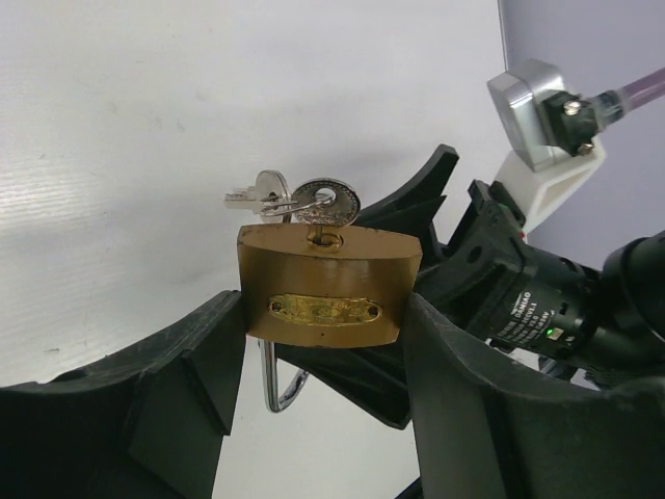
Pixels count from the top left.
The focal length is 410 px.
Operator: Longest side of the brass padlock — how long?
A. 0.081 m B. 0.036 m C. 0.054 m D. 0.120 m
Robot: C. 0.054 m
Operator: What's the actual width across the brass padlock?
A. 0.039 m B. 0.083 m
Robot: A. 0.039 m
